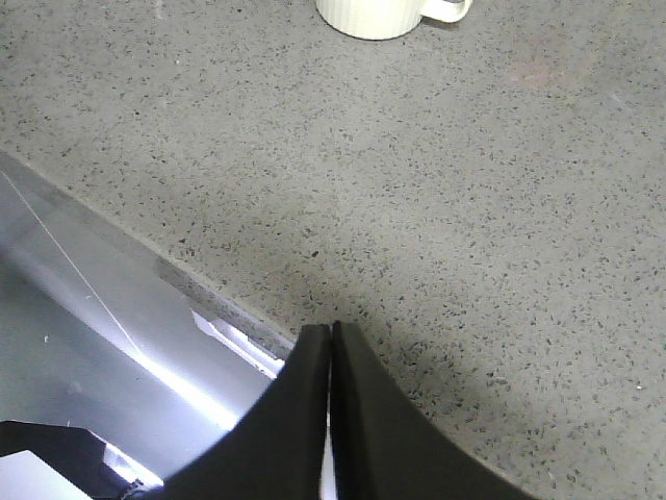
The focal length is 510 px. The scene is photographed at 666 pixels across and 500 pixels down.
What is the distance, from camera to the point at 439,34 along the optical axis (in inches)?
13.79

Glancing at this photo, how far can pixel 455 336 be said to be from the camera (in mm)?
237

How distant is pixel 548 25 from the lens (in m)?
0.365

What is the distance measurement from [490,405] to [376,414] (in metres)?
0.165

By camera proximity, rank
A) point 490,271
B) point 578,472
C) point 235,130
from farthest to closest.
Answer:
point 235,130 → point 490,271 → point 578,472

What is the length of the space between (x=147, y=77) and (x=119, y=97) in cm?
2.1

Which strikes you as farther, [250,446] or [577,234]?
[577,234]

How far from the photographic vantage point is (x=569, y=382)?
0.754 feet

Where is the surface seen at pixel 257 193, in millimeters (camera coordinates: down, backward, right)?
(-24, -272, -38)

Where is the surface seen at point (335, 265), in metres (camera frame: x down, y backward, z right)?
(0.013, -0.252, 0.003)

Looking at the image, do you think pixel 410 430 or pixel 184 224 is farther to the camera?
pixel 184 224

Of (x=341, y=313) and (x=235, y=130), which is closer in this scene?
(x=341, y=313)

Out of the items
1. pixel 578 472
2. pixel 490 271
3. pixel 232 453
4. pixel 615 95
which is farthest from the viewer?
pixel 615 95

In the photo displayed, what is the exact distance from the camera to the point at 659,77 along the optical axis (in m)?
0.344

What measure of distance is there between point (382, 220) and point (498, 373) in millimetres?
93

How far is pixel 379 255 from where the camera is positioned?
0.844ft

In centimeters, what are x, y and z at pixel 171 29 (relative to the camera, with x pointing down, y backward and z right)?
(-13.4, -33.2, -10.2)

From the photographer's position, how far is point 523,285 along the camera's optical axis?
0.253m

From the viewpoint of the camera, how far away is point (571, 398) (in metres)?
0.226

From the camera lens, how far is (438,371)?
9.00 inches

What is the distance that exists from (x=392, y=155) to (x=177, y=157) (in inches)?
4.73

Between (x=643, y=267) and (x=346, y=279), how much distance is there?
6.06 inches

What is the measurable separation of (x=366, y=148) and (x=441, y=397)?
0.143 m
